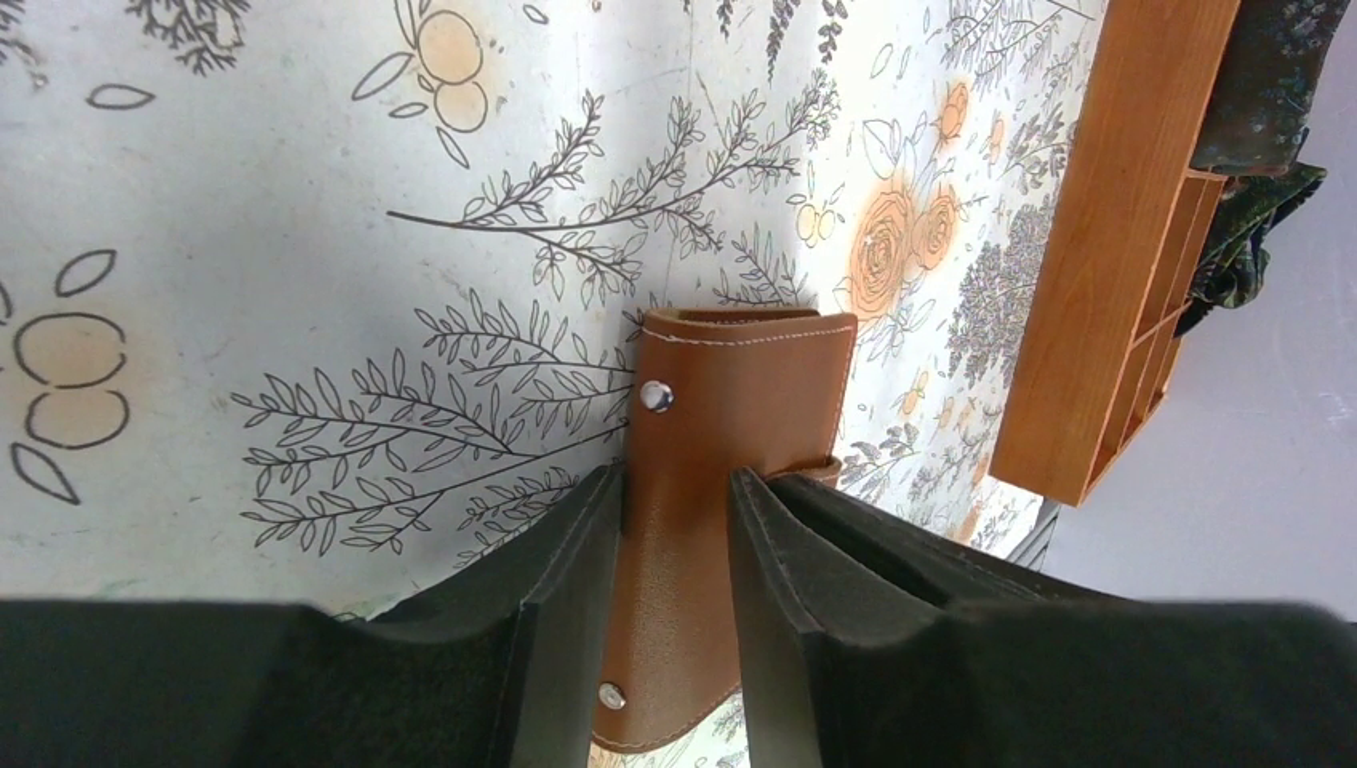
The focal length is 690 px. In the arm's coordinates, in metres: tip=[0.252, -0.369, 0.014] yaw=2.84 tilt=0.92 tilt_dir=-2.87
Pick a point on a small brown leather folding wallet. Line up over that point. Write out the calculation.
Small brown leather folding wallet: at (741, 372)
Going straight down, the gripper lands at: (671, 477)
Offset right in the picture ≈ 0.015 m
Offset up in the picture ≈ 0.022 m
Picture right, in the arm's axes = (cos(yaw), sin(yaw)) = (cos(2.84), sin(2.84)) = (-0.955, 0.297)
Picture up, in the arm's axes = (-sin(yaw), cos(yaw)) = (-0.297, -0.955)
Move = offset right × picture right + offset up × picture up = 0.015 × (-0.955, 0.297) + 0.022 × (-0.297, -0.955) = (-0.021, -0.017) m
Goal = tip + move = (0.252, -0.369) + (-0.021, -0.017) = (0.231, -0.386) m
Distance to move = √((-0.021)² + (-0.017)²) = 0.027 m
Already lined up (within 0.02 m)? 0.027 ≥ 0.02, so no
